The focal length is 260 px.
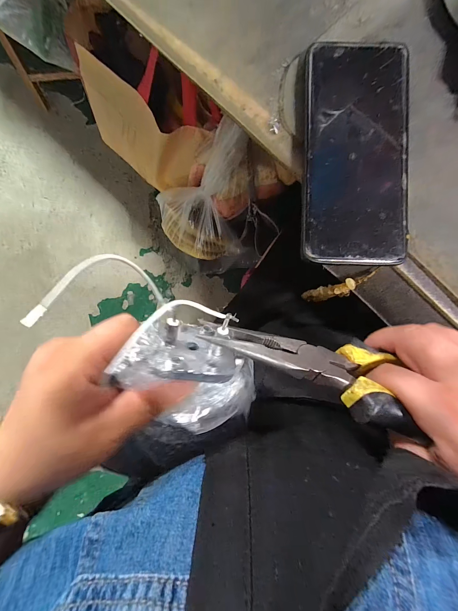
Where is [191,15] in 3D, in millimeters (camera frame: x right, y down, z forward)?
(-31, -235, 212)

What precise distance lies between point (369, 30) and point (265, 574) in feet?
1.168

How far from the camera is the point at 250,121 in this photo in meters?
0.210

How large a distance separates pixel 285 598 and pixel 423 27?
0.374 meters

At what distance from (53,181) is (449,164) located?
1238 mm

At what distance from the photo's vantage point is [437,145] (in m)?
0.210

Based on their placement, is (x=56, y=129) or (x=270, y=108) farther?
(x=56, y=129)

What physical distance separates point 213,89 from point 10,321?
1.149 m

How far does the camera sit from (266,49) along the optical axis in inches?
8.30

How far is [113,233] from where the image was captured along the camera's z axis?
1007 mm

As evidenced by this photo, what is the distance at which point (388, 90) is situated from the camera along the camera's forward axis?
7.64 inches

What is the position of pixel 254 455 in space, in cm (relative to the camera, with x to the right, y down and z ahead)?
(1.4, 8.5, 14.8)

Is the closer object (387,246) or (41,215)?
(387,246)

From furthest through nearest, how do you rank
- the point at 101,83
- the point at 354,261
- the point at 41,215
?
the point at 41,215
the point at 101,83
the point at 354,261

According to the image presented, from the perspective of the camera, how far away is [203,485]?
0.440 ft

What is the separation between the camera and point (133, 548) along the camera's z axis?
0.116m

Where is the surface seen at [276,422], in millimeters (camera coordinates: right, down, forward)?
(41, 100, 223)

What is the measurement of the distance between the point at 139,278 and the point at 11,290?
485 mm

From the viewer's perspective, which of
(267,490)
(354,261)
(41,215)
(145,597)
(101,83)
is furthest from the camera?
(41,215)

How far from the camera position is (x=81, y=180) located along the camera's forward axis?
101.7cm

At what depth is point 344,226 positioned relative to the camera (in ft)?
0.628

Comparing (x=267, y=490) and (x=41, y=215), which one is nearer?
(x=267, y=490)

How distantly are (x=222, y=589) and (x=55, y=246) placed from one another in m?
1.169
